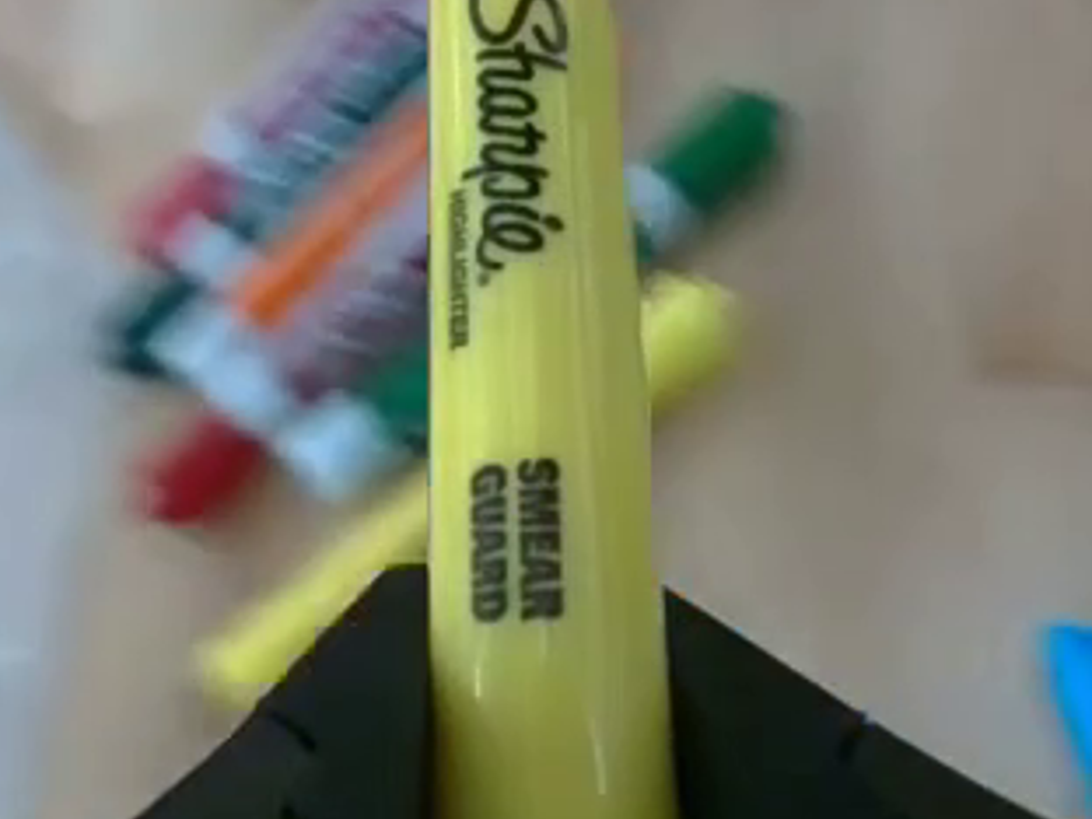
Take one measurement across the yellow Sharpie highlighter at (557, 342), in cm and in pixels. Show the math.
Physical size ~ 1.6 cm
Edge pixels: (434, 346), (637, 341)
Size in the image = sqrt((637 - 434)**2 + (346 - 341)**2) = 203 px
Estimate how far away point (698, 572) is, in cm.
21.2
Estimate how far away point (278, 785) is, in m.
0.066
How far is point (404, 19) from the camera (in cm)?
26.1
